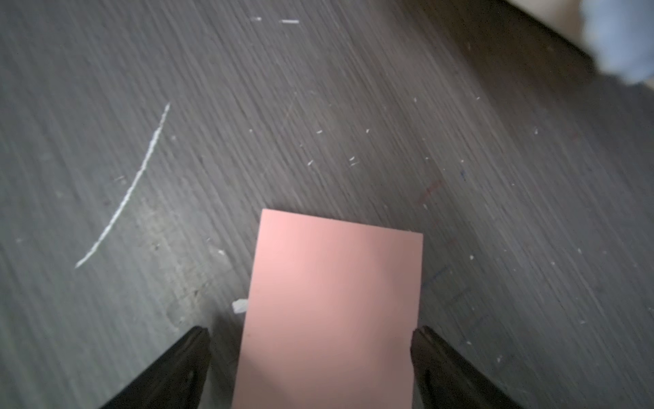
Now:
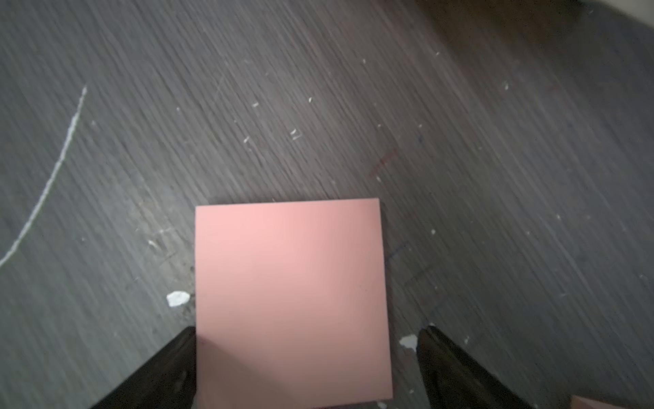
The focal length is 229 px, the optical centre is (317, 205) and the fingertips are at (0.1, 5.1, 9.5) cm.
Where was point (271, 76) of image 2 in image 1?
[334, 108]
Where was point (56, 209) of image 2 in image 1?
[135, 215]
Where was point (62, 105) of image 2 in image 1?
[146, 119]
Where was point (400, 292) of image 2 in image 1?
[441, 311]
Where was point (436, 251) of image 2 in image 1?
[473, 275]
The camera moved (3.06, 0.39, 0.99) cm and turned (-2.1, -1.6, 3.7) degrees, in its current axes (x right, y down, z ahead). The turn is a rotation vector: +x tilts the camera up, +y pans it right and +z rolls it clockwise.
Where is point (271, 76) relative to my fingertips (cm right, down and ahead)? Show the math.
Same point in image 1: (334, 108)
Lens distortion: small
With the camera's turn undone = (334, 108) rotated by (2.1, 1.6, -3.7) degrees = (334, 97)
Disparity in x = 334 - 271 = 63 px
Pixels from centre = 334 - 317 = 17 px
Depth = (focal length · move right - pixels from centre · move ahead) / disparity = (229 · 3.06 - 17 · 0.99) / 63 = (700.74 - 16.83) / 63 = 683.91 / 63 = 10.9 cm
Right of the camera ≈ -2.1 cm
Down from the camera ≈ -5.7 cm
From the fingertips = (right, down, depth) - fingertips = (-2.1, -5.7, 10.9) - (0.1, 5.1, 9.5) = (-2.2, -10.8, 1.4) cm
Between the fingers? no
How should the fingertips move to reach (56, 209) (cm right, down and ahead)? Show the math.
Same point in image 1: (135, 215)
Lens distortion: small
With the camera's turn undone = (135, 215) rotated by (2.1, 1.6, -3.7) degrees = (146, 218)
Disparity in x = 146 - 56 = 90 px
Pixels from centre = 146 - 317 = -171 px
Depth = (focal length · move right - pixels from centre · move ahead) / disparity = (229 · 3.06 - (-171) · 0.99) / 90 = (700.74 - (-169.29)) / 90 = 870.03 / 90 = 9.7 cm
Right of the camera = (x - centre x) · depth / focal length = (56 - 317) · 9.7 / 229 = -11.1 cm
Down from the camera = (y - centre y) · depth / focal length = (209 - 205) · 9.7 / 229 = 0.2 cm
From the fingertips = (right, down, depth) - fingertips = (-11.1, 0.2, 9.7) - (0.1, 5.1, 9.5) = (-11.2, -4.9, 0.2) cm
Between the fingers? no
